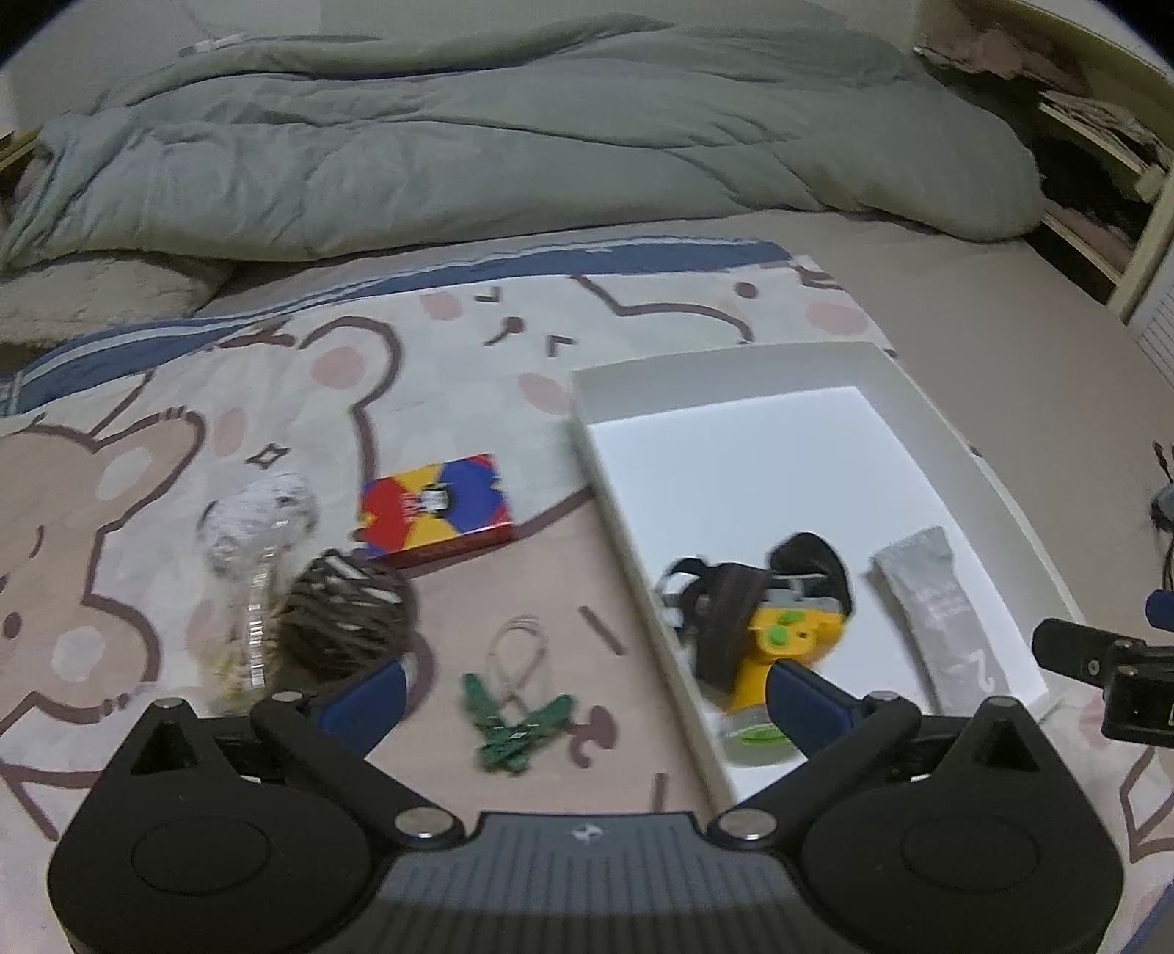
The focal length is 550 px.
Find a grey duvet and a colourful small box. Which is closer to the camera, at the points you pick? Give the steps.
Grey duvet: at (263, 150), depth ≈ 44.1 cm
Colourful small box: at (450, 508), depth ≈ 32.7 cm
Depths: 32.7 < 44.1
Answer: colourful small box
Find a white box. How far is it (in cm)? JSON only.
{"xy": [715, 455], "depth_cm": 38.0}
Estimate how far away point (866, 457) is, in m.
0.389
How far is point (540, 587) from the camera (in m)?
0.317
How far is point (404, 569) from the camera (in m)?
0.319
